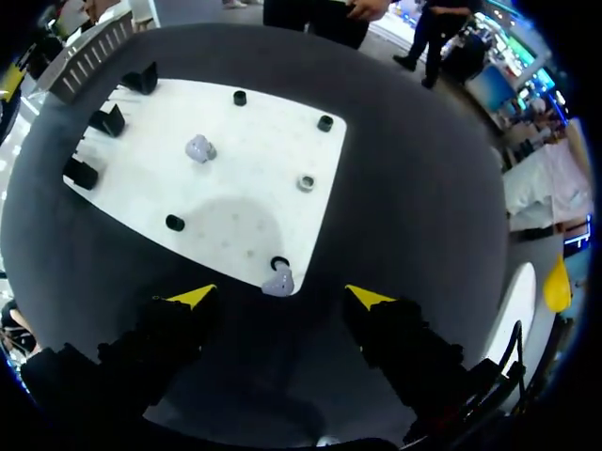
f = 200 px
### depth of pixel 387,164
[centimeters]
approximately 16.5 cm

### Find the distance between pixel 340,203 and the camera. [centimeters]
approximately 15.3 cm

### Work out how far pixel 337,91 is from the camera's viewpoint. [centimeters]
approximately 17.7 cm

### Do you think pixel 260,268 or pixel 335,186 is closer to the camera?
pixel 260,268

### what depth is pixel 388,263 at
[centimeters]
approximately 14.9 cm

